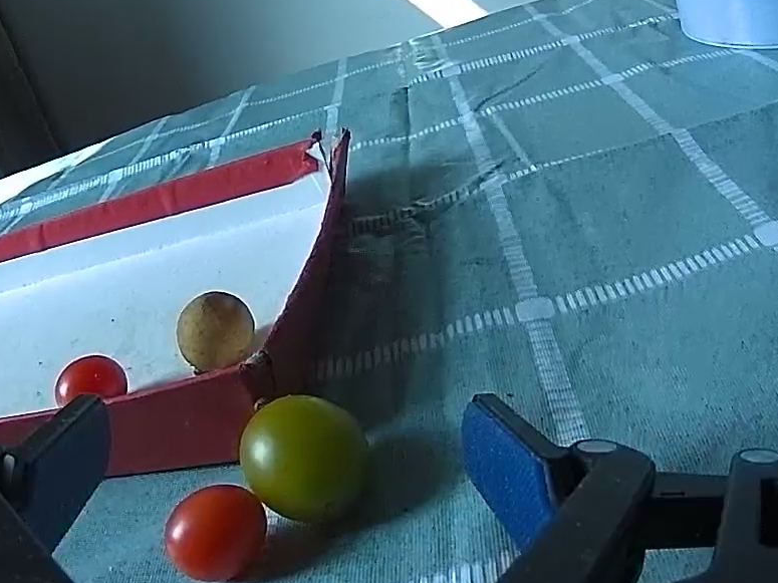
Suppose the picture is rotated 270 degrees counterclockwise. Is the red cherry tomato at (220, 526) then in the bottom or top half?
top
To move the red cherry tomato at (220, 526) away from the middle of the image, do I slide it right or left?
left
